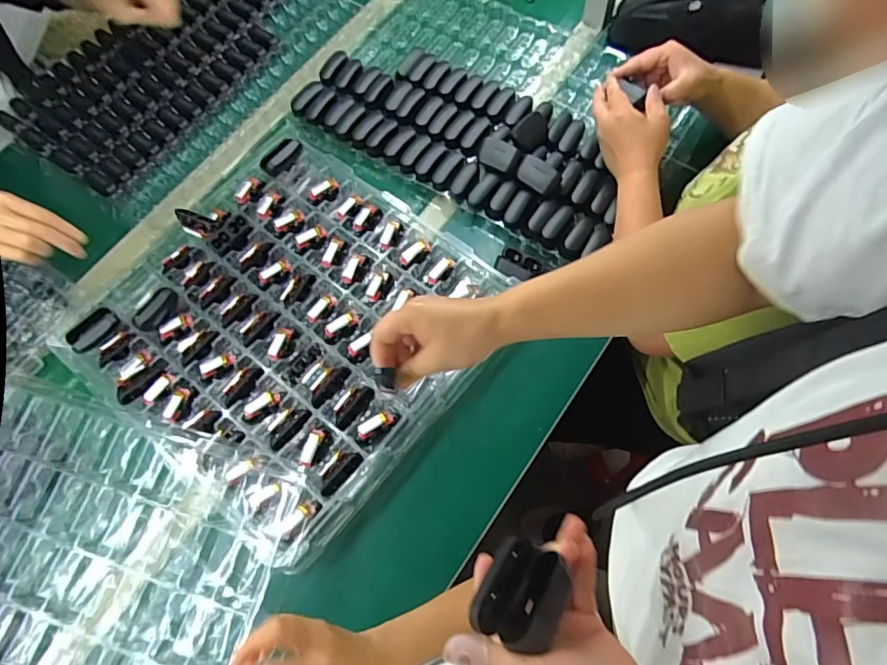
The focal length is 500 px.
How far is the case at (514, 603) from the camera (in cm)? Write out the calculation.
Edge pixels: (549, 549), (506, 649)
True size ~ 6.8 cm
Size in the image = sqrt((549 - 506)**2 + (649 - 549)**2) = 109 px
Depth = focal length * true size / size in the image = 500 * 6.8 / 109 = 31.2 cm
